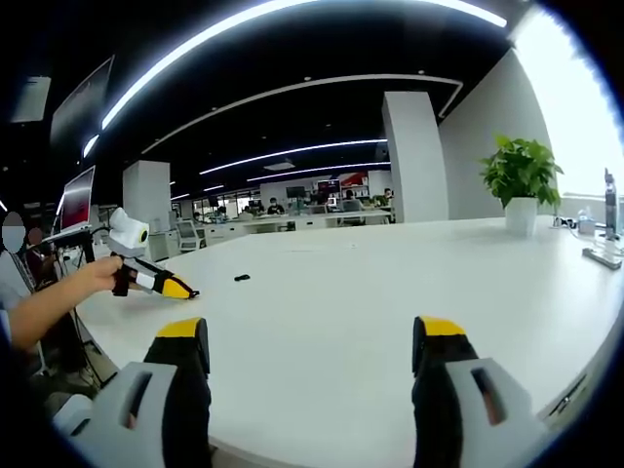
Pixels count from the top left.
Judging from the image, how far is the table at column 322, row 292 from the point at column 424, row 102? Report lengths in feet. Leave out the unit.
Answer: 11.7
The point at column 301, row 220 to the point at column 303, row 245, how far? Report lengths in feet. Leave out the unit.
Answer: 7.2
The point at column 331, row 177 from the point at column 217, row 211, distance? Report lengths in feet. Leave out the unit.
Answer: 9.8
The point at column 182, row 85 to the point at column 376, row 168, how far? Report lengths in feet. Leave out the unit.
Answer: 14.8
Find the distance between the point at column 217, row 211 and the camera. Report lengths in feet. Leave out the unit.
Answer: 16.0
